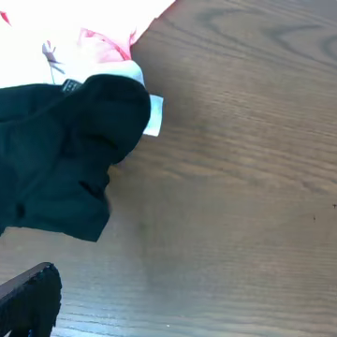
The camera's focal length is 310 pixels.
- Teleop check — nudging the hand 9 centimetres forward, would it still be short of the crumpled black garment at pixel (7, 160)? (yes/no)
- yes
- How far is the crumpled black garment at pixel (7, 160) displaced sideways from the gripper fingers? In centimeters, please. Tell me briefly.
- It's 18.4 centimetres to the left.
